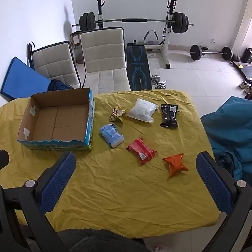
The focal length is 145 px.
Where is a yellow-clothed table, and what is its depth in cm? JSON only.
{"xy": [118, 186], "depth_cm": 46.6}
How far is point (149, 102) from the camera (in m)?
0.65
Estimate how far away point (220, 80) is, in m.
1.94
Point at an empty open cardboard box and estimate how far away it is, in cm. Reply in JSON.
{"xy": [57, 120], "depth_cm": 61.1}
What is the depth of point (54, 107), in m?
0.65
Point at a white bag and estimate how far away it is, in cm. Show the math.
Location: (143, 110)
Opposite edges: (138, 120), (145, 100)
Size in pixels = √((145 − 138)² + (120 − 100)²) = 21 px
Real size ≈ 9.5 cm
Depth = focal length × real size / size in pixels = 145 × 9.5 / 21 = 65.6 cm
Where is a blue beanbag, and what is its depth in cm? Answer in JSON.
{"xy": [242, 137], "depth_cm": 58.5}
